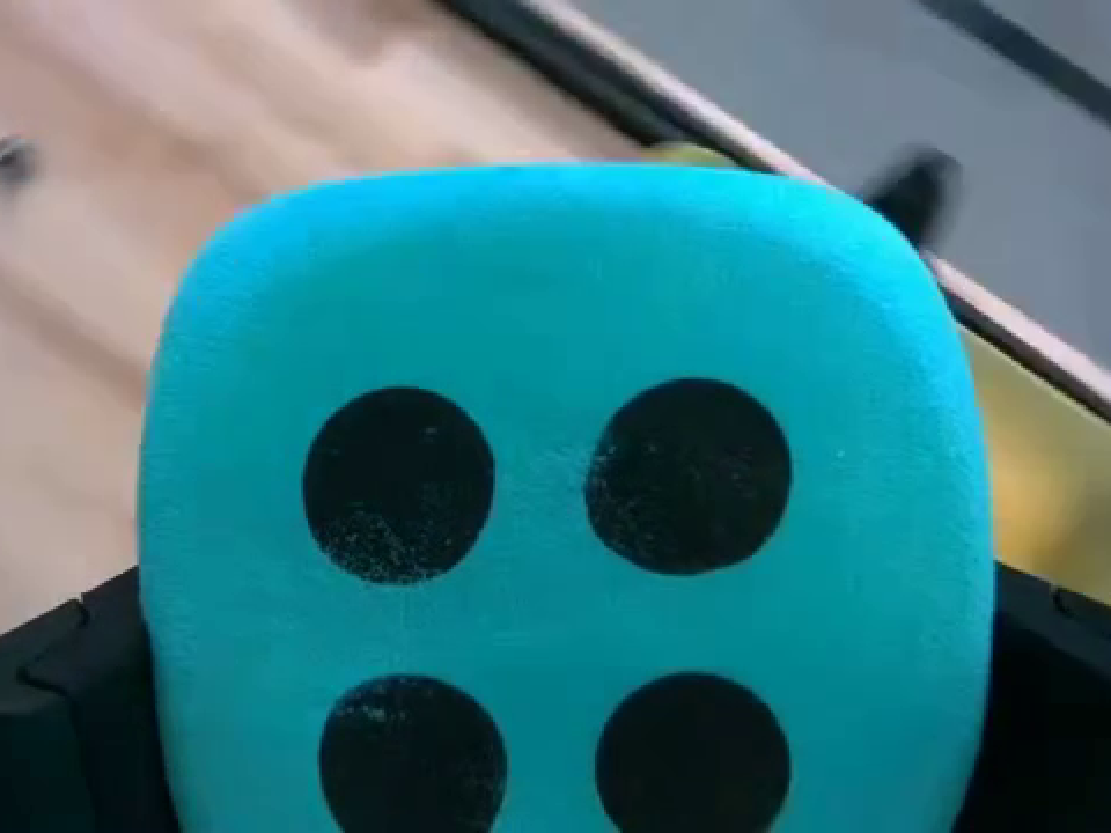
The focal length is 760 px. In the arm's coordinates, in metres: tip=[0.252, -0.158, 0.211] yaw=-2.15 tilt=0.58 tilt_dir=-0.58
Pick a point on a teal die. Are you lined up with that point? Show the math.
Teal die: pixel (561, 500)
Going straight down, the gripper lands at: (563, 543)
Error right in the image ≈ -0.005 m
Error up in the image ≈ 0.002 m
Image right, in the arm's axes = (cos(yaw), sin(yaw)) = (cos(-2.15), sin(-2.15)) = (-0.547, -0.837)
Image up, in the arm's axes = (-sin(yaw), cos(yaw)) = (0.837, -0.547)
Move = error right × image right + error up × image up = -0.005 × (-0.547, -0.837) + 0.002 × (0.837, -0.547) = (0.004, 0.003) m
Target = tip + move = (0.252, -0.158) + (0.004, 0.003) = (0.256, -0.155) m
Distance to move = √(0.004² + 0.003²) = 0.005 m
Lined up (within 0.02 m)? 0.005 < 0.02, so yes
